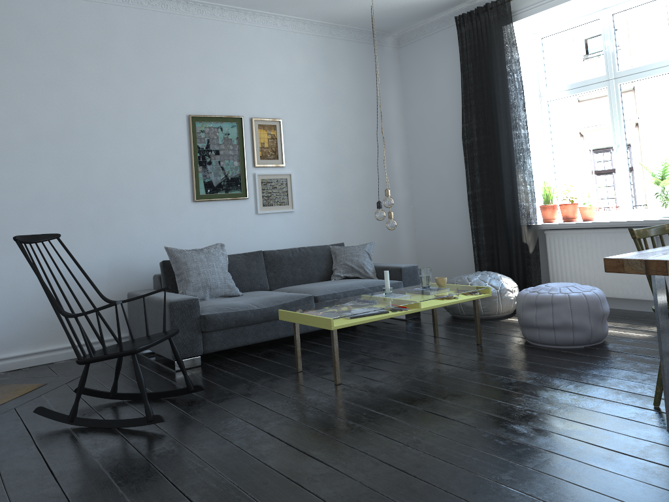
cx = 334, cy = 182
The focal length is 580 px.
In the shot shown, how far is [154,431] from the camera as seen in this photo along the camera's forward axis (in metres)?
2.81

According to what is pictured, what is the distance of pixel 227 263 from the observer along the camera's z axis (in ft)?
16.1

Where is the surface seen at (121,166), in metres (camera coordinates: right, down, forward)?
(-1.84, -0.14, 4.98)

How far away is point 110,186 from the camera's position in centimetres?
491

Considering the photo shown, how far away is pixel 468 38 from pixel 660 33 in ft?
5.71

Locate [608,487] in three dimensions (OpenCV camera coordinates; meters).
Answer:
(0.92, 1.03, 1.94)

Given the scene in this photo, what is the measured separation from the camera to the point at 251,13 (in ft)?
19.0

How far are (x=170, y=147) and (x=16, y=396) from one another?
7.83 ft

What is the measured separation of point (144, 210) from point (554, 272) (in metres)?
3.81

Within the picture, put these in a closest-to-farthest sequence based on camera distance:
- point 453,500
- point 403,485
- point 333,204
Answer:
point 453,500
point 403,485
point 333,204

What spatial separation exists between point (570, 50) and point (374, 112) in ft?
7.15

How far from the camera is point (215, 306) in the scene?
426 cm

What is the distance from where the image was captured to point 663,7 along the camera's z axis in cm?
501

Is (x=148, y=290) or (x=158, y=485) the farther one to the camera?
(x=148, y=290)

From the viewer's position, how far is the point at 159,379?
12.4 ft

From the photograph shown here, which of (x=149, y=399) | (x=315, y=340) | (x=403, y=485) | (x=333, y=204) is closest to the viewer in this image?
(x=403, y=485)

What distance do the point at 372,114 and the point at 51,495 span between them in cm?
514

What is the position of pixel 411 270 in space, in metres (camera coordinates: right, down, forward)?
(0.70, 0.81, 5.27)

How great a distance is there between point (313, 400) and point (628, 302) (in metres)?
3.21

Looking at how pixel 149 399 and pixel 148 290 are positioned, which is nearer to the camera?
pixel 149 399

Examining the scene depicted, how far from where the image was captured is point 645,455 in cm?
216

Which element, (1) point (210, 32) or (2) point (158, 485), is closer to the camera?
(2) point (158, 485)

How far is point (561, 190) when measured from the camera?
18.0 ft
